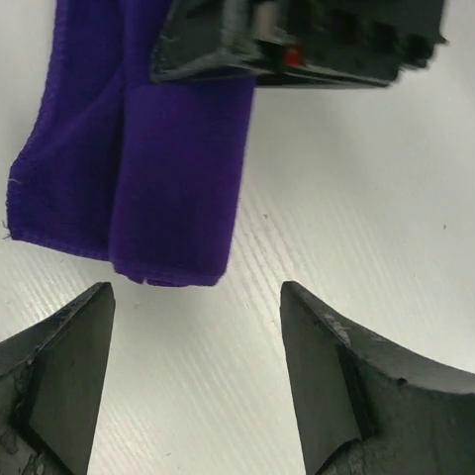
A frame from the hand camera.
Input: Which would be closer to the fingertips, the purple cloth at <161, 223> or the dark purple towel at <187, 119>? Answer in JSON.
Output: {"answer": "purple cloth"}
